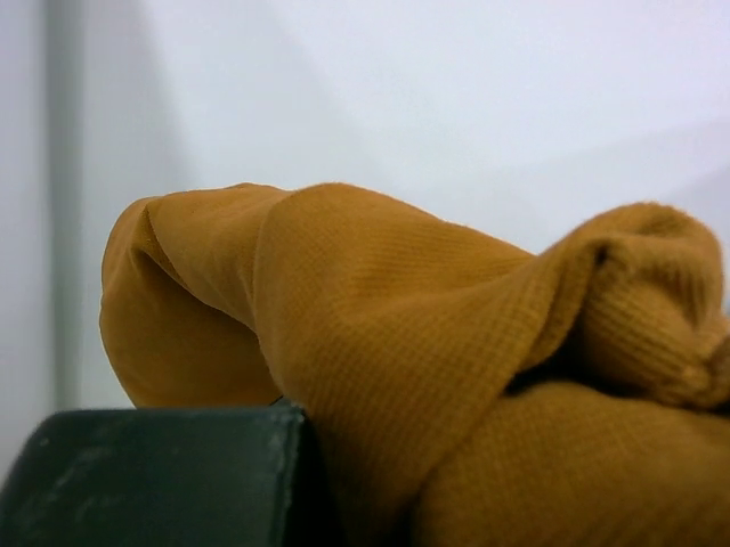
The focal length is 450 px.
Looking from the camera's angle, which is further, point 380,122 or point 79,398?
point 79,398

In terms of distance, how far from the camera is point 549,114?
628 millimetres

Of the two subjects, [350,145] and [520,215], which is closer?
[350,145]

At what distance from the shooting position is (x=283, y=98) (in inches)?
23.06

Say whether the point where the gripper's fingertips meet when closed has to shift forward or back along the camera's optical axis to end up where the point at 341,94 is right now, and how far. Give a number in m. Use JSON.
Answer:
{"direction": "forward", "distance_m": 0.442}

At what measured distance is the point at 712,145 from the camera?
25.91 inches

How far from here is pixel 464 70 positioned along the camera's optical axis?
59.5cm

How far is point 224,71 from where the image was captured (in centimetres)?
56.2

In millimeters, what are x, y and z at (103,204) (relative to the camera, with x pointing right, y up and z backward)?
(-387, 101, -638)

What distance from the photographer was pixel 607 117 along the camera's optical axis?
63.3cm

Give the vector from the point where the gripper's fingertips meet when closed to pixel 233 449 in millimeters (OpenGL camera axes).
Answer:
(-11, 6, 116)

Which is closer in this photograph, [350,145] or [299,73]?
[299,73]

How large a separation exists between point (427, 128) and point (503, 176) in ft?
0.456

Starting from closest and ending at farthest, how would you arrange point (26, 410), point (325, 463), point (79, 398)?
1. point (325, 463)
2. point (26, 410)
3. point (79, 398)

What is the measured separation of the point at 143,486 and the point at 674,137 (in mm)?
801

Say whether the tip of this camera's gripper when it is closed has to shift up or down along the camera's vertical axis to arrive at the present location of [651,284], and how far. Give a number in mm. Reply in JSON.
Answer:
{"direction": "up", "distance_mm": 18}

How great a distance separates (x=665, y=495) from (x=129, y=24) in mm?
665

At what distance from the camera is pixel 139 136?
1.943ft

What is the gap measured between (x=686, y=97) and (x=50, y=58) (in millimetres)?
824

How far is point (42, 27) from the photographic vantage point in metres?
0.486

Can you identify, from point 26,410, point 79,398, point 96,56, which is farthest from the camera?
point 79,398

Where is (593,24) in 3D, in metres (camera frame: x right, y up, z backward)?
(0.294, 0.330, -0.581)

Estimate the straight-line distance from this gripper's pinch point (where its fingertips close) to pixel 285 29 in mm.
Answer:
526

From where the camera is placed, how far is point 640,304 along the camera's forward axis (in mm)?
55

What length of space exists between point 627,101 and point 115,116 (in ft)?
2.299

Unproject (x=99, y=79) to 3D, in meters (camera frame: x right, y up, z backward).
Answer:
(-0.342, 0.246, -0.555)

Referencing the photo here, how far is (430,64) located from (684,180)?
1.433ft
